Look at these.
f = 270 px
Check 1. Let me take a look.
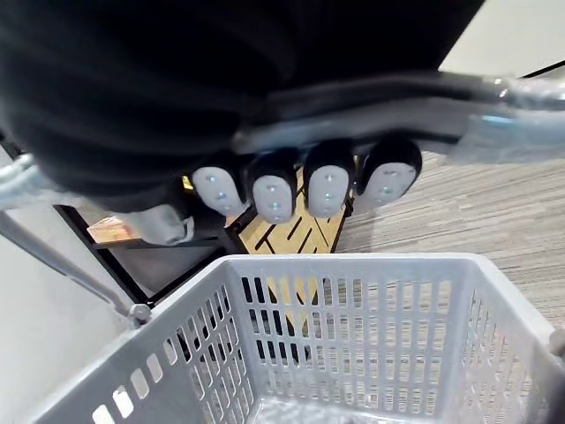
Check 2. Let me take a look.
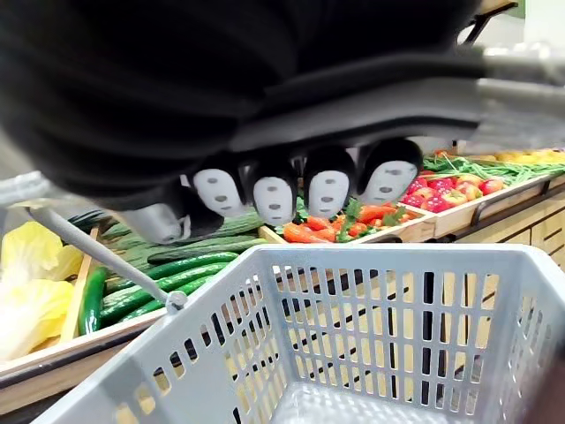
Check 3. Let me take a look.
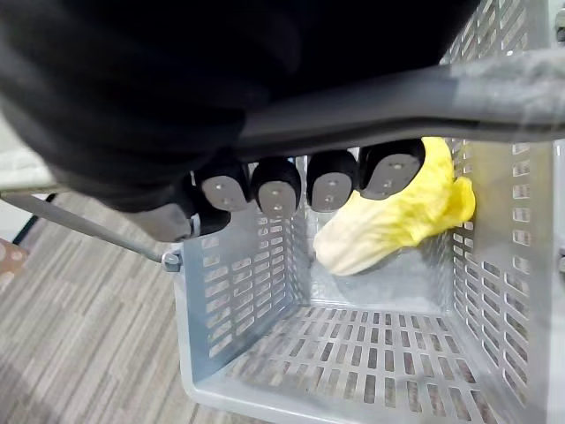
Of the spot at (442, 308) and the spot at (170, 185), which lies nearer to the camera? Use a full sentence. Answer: Of the spot at (442, 308) and the spot at (170, 185), the one in front from the camera's view is the spot at (170, 185).
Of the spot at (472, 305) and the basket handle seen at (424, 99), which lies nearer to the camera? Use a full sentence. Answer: Looking at the spot at (472, 305) and the basket handle seen at (424, 99), what sits nearer the lens is the basket handle seen at (424, 99).
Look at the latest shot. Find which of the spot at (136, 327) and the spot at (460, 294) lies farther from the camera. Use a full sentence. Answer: In terms of distance to the camera, between the spot at (136, 327) and the spot at (460, 294) the larger belongs to the spot at (136, 327).
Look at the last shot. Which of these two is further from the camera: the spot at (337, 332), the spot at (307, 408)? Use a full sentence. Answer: Depth comparison of the spot at (337, 332) and the spot at (307, 408): the farther is the spot at (337, 332).
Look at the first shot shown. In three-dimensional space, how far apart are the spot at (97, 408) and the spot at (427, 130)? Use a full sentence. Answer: The direct distance between the spot at (97, 408) and the spot at (427, 130) works out to 200 mm.
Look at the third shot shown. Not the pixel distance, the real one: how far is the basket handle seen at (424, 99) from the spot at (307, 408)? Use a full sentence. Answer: The basket handle seen at (424, 99) and the spot at (307, 408) sit about 236 mm from each other.
